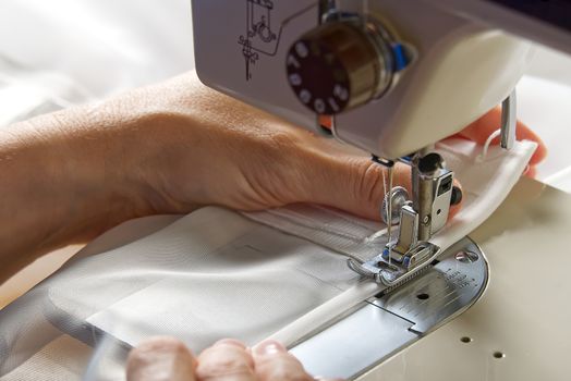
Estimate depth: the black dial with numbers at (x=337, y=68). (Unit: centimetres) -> 50.0 centimetres
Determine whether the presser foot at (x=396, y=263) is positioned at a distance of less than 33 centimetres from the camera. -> Nope
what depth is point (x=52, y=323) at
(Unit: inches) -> 22.9 inches
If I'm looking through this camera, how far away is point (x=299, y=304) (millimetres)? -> 589 millimetres
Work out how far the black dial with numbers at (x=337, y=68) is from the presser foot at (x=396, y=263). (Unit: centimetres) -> 11.4 centimetres
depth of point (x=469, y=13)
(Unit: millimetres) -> 496 millimetres
